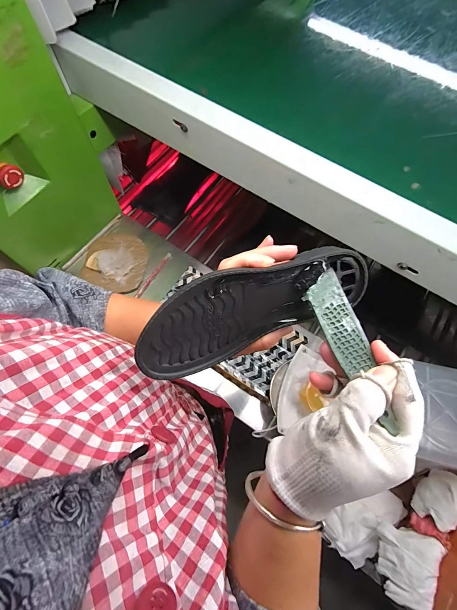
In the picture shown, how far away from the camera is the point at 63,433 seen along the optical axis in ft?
0.641

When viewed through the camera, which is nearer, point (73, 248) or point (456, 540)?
point (456, 540)

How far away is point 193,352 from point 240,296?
6.5cm

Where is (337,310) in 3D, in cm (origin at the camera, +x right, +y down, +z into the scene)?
(8.5, 0.5, 22.7)

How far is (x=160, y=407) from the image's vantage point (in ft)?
0.919

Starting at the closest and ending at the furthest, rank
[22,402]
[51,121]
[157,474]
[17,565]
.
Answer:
[17,565], [22,402], [157,474], [51,121]

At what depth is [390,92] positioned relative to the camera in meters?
0.446

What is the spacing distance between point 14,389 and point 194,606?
0.178 meters

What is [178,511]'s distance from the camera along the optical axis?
0.235 m

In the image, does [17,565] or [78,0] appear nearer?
[17,565]

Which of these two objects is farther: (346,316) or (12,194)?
(12,194)

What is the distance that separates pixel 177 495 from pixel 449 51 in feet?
2.472

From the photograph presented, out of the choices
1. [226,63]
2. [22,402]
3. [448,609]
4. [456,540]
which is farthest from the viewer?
[226,63]

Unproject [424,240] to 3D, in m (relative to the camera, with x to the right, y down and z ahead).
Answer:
(0.232, -0.076, 0.346)

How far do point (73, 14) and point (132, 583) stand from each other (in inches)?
28.06

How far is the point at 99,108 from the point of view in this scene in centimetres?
52.5

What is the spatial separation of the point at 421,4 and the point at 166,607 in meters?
0.893

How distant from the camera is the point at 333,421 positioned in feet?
0.604

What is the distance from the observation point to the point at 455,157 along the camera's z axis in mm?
394

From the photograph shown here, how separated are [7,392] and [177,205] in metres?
0.667

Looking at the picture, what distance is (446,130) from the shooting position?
0.418 m

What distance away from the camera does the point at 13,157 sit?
475mm

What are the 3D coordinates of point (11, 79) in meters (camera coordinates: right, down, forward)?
(-0.300, -0.311, 0.403)
